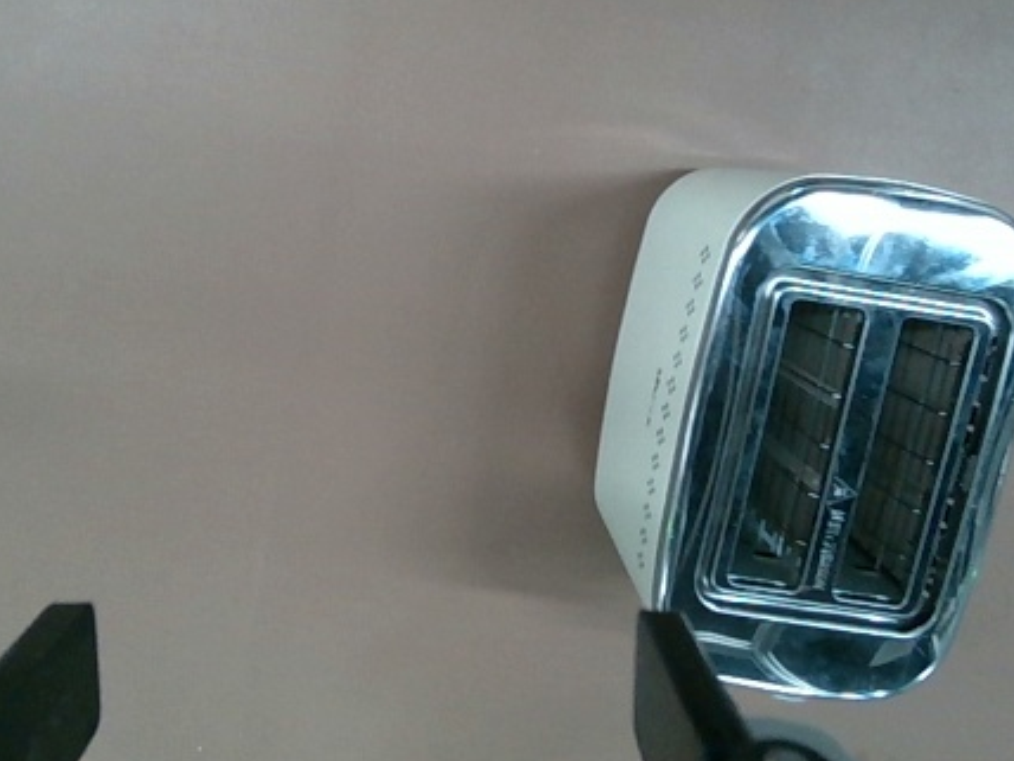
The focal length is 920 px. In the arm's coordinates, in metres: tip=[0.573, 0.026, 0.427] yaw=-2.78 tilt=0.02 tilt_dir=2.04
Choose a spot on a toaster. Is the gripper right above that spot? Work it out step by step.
Toaster: pixel (832, 333)
Going straight down, the gripper lands at: (410, 298)
Offset right in the image ≈ 0.200 m
Offset up in the image ≈ 0.003 m
Image right, in the arm's axes = (cos(yaw), sin(yaw)) = (cos(-2.78), sin(-2.78)) = (-0.935, -0.354)
Image up, in the arm's axes = (-sin(yaw), cos(yaw)) = (0.354, -0.935)
Move = offset right · image right + offset up · image up = 0.200 · (-0.935, -0.354) + 0.003 · (0.354, -0.935) = (-0.186, -0.074) m
New position = tip + move = (0.573, 0.026) + (-0.186, -0.074) = (0.387, -0.048) m
Distance to move = √((-0.186)² + (-0.074)²) = 0.200 m
Lined up (within 0.02 m)? 0.200 ≥ 0.02, so no
